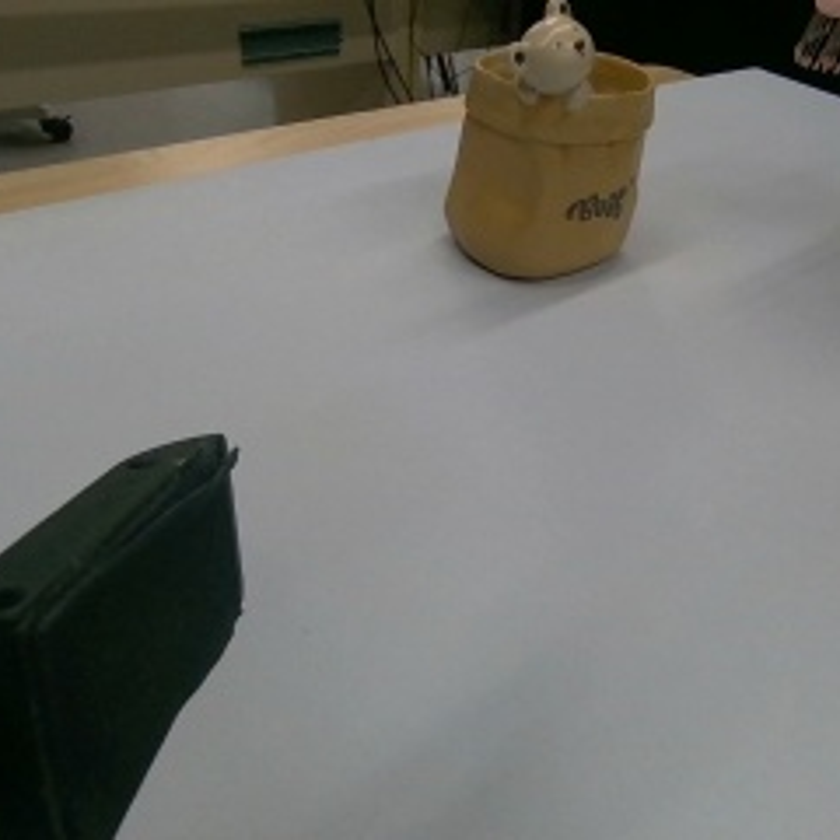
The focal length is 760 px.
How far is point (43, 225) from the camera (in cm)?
32.7
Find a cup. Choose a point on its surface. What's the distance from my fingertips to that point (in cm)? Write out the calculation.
Where the fingertips would meet: pixel (565, 470), depth ≈ 11.4 cm
Cup: pixel (554, 166), depth ≈ 29.6 cm
Forward = object depth − fingertip depth = 29.6 − 11.4 = 18.2 cm
Right of the fingertips ≈ 1.1 cm
Down from the fingertips ≈ -10.6 cm
Total distance = √(forward² + right² + down²) = √(18.2² + 1.1² + (-10.6)²) = 21.1 cm
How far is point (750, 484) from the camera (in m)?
0.242
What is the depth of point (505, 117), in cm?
28.9
